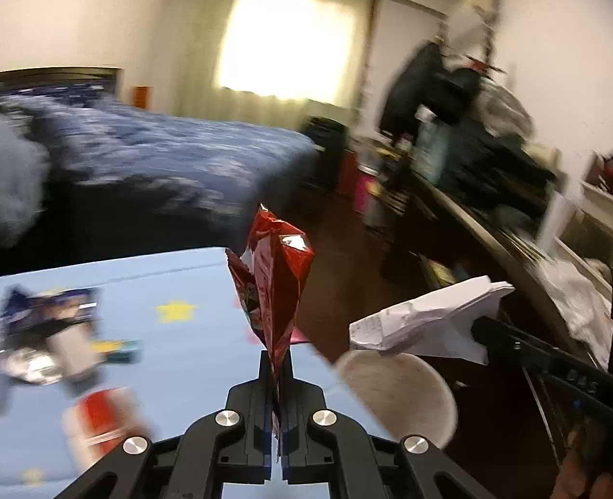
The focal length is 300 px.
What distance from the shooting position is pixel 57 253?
702 mm

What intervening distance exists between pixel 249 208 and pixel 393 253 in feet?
3.258

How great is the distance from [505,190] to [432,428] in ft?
2.211

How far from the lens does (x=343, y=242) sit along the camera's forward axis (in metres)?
1.997

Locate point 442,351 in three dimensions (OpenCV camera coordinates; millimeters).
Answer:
(101, 71, 190)

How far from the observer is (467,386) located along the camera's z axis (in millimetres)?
563

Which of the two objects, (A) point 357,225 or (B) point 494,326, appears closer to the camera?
(B) point 494,326

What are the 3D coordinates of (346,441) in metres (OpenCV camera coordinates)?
(0.011, 0.048, 0.063)

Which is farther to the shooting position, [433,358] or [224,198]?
[433,358]

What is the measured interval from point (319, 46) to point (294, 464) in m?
3.437

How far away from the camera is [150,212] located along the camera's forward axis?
65.0 centimetres

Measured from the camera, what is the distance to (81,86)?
60.71 inches

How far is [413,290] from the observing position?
1.126m

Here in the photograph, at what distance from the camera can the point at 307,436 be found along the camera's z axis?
0.070 metres

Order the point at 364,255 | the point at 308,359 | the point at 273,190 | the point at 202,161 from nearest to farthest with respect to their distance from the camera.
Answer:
1. the point at 308,359
2. the point at 202,161
3. the point at 273,190
4. the point at 364,255

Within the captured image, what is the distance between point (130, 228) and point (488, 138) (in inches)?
43.89

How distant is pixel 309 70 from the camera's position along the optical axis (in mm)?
2778

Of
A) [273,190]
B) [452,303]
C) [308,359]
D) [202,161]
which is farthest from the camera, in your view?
[273,190]

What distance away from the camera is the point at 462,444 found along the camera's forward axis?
1.605 feet

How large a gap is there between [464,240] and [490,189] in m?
0.179

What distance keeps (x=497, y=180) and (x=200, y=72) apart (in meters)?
3.285

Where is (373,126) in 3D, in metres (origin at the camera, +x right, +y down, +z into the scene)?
(0.716, -1.294, 2.869)

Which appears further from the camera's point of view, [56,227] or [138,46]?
[138,46]
